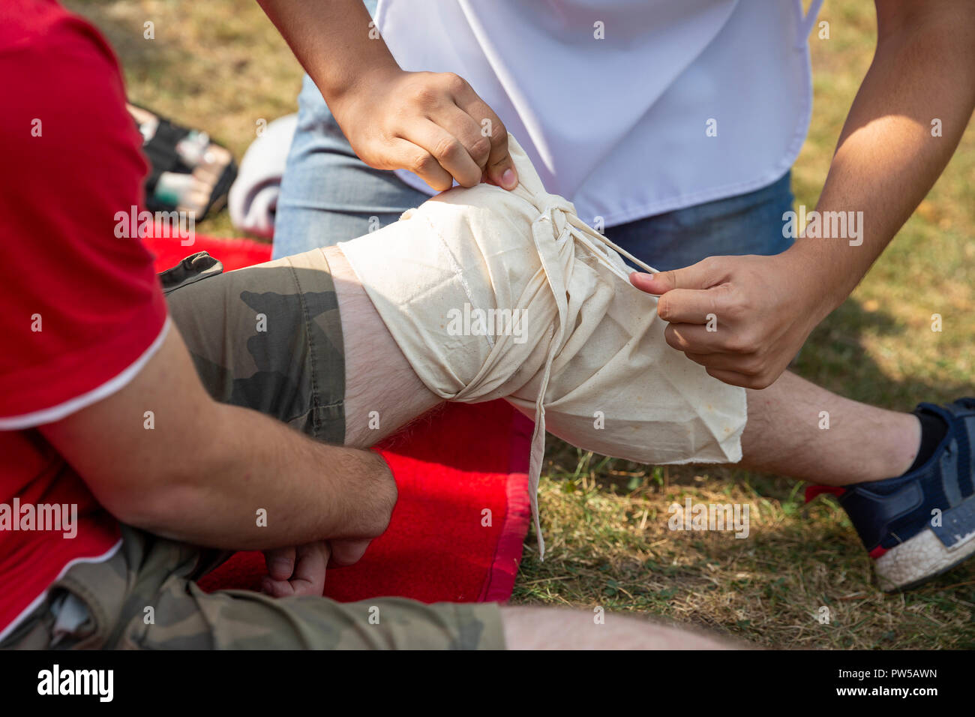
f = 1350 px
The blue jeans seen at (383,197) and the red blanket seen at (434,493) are 0.31 m apart.
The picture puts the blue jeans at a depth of 1.41 m.
